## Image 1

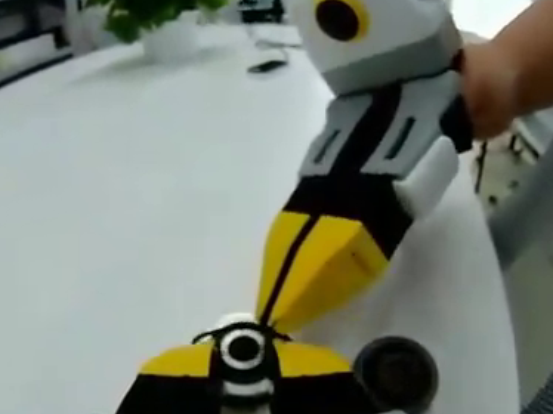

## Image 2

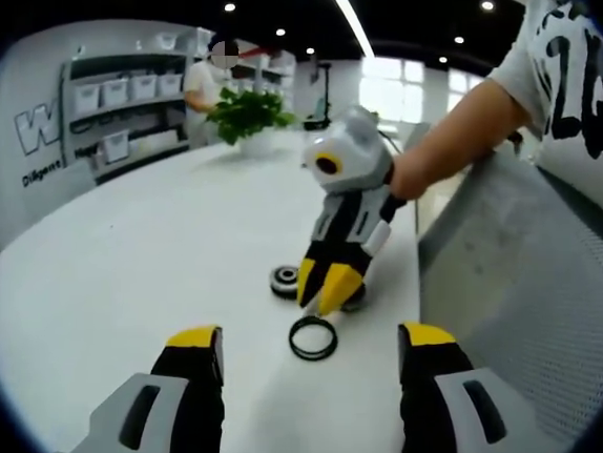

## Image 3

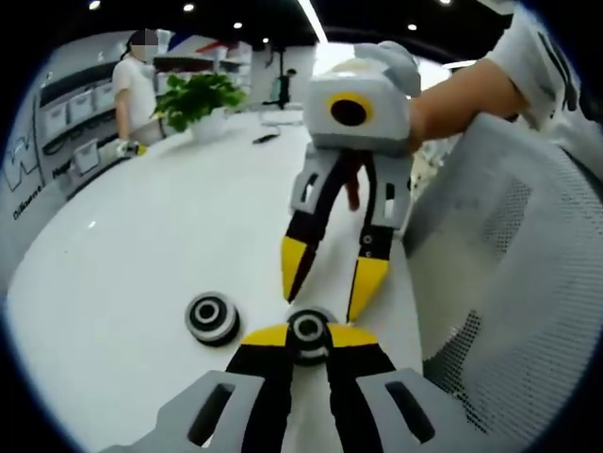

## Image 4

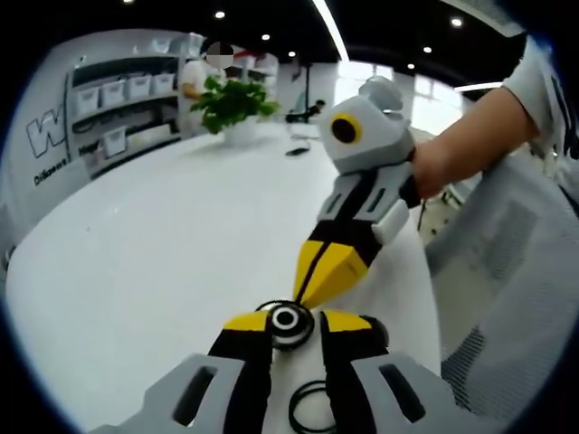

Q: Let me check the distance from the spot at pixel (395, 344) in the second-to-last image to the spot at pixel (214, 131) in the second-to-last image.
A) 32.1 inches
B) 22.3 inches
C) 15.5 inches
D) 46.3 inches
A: A
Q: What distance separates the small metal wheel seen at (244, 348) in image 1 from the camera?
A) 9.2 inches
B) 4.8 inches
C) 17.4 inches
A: B
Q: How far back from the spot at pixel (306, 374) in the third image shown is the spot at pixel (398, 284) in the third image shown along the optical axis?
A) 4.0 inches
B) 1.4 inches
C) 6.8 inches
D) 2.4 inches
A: D
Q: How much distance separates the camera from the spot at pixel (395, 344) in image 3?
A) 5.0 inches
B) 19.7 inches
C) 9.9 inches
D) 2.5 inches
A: A
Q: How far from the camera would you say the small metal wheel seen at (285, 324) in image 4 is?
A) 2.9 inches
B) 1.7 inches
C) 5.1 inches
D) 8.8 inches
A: C
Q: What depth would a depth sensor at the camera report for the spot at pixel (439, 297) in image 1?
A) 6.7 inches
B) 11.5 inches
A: A
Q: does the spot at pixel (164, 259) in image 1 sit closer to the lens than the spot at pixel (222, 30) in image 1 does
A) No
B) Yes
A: B
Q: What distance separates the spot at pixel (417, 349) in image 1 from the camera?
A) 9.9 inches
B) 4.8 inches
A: B
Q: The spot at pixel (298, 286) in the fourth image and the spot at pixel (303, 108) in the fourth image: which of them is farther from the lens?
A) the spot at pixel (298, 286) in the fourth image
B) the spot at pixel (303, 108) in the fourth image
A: B
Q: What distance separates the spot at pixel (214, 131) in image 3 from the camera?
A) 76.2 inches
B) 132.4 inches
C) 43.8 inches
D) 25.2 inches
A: D
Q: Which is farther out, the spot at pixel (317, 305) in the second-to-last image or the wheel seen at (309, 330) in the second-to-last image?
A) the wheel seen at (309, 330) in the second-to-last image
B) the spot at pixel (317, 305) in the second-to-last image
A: B
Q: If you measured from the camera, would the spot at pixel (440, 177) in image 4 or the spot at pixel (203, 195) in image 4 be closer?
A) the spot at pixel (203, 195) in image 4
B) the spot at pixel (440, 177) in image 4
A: B
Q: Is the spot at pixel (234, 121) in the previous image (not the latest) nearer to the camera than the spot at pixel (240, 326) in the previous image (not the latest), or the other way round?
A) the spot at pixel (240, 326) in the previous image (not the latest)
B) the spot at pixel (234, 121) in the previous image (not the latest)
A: A
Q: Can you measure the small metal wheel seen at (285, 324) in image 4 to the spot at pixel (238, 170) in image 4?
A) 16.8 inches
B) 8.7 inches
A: A
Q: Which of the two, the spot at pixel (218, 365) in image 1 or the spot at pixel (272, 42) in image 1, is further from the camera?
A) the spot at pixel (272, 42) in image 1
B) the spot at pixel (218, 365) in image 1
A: A
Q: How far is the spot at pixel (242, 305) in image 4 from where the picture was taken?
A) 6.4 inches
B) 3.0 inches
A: A
